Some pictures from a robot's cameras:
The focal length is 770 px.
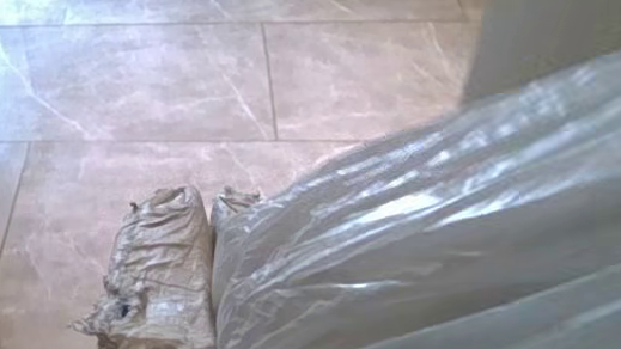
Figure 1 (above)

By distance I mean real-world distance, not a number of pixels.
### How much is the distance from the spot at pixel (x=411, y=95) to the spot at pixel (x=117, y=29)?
59 centimetres.

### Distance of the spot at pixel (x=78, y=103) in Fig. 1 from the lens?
133 centimetres.

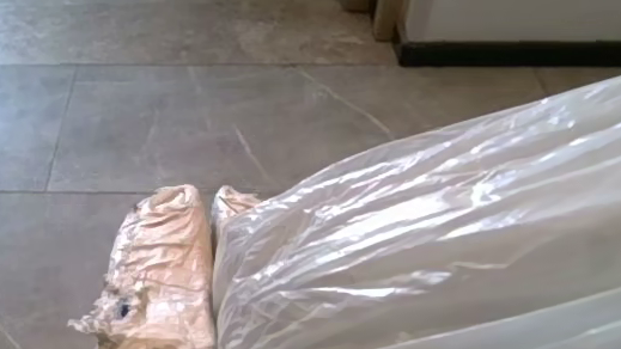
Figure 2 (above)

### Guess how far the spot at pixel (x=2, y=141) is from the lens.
121 centimetres.

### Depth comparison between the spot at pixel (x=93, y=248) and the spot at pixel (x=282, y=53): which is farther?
The spot at pixel (x=282, y=53).

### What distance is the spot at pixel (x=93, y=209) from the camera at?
110 centimetres.

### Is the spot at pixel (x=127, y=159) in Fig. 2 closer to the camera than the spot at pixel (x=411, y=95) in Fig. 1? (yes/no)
Yes.

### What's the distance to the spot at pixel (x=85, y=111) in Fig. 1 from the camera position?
131 centimetres.

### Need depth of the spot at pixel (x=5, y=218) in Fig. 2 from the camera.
106 centimetres.

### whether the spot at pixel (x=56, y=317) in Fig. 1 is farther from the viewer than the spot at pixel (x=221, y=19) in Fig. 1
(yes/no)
No.

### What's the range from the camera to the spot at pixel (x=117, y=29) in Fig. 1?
156 centimetres.

